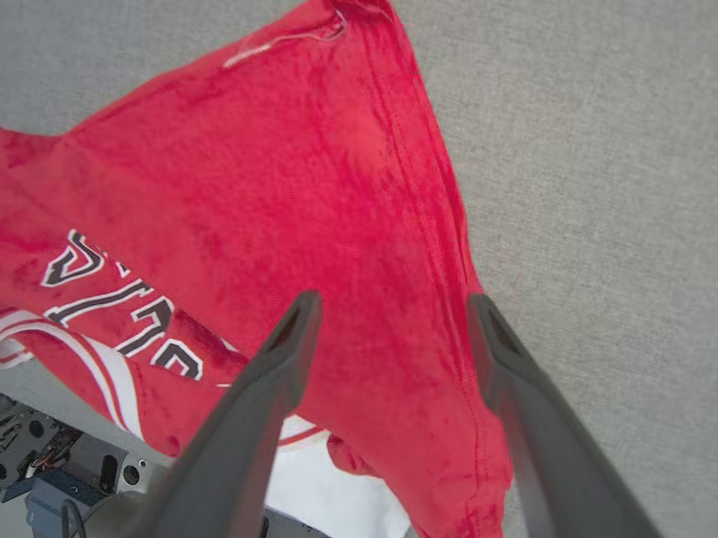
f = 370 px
Straight-line distance, the red fabric located at <320, 187> to point <208, 243>? Give it in inches. Digits only.
2.5
Estimate the camera's range to the red fabric located at <320, 187>. Give it in inches. Digits only.
7.4
What's the spatial distance between point <35, 90> and point <613, 80>? Give it in inches. Digits only.
12.3
How far is point <613, 80> from where the picture was taken? Give it in inches. Digits only.
6.6
Please compute the straight-line distance between point <379, 243> and point <565, 187>. Give it in inches. Digits only.
3.8
Less than 17 inches between the lens and point <262, 52>?
yes
